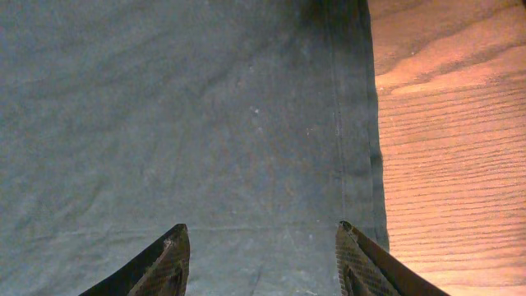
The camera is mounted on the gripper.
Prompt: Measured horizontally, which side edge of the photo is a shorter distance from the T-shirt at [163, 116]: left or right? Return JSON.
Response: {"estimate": "left"}

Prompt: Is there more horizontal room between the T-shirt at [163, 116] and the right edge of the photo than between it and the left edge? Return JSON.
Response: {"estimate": "yes"}

